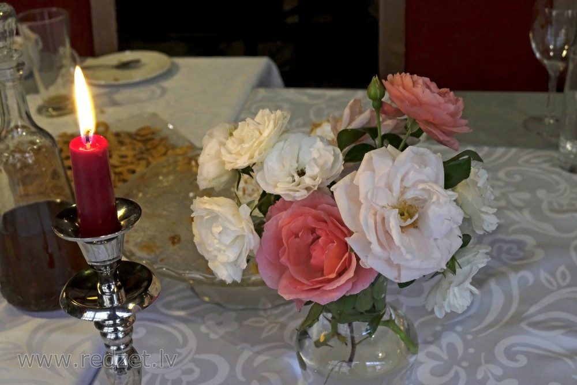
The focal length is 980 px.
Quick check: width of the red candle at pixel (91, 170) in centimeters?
3.1
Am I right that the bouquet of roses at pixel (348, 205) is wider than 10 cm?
yes
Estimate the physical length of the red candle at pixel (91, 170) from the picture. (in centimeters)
14.1
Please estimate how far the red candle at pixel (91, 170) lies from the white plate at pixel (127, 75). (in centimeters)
80.2
